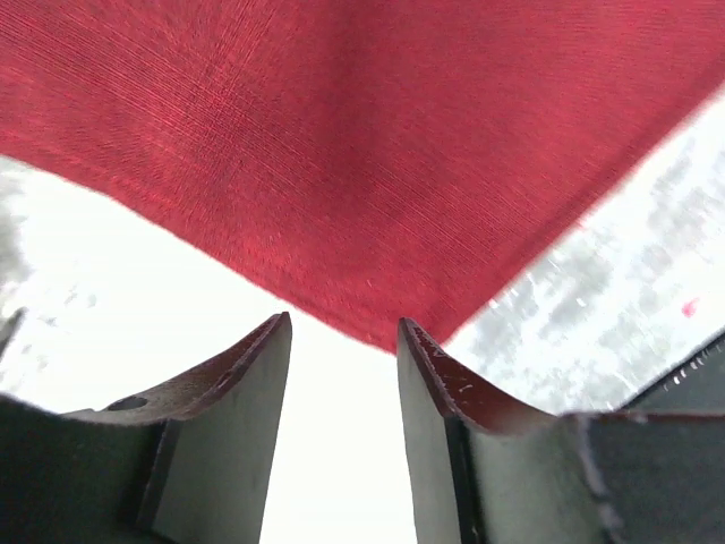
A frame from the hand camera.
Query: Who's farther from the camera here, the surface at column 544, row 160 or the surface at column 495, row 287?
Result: The surface at column 495, row 287
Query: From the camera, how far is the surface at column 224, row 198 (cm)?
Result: About 17.2 cm
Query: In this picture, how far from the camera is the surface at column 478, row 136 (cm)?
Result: About 16.8 cm
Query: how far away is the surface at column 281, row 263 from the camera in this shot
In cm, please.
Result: About 18.8 cm
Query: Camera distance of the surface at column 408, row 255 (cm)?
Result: About 19.1 cm
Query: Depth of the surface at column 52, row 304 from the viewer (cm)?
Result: About 19.1 cm
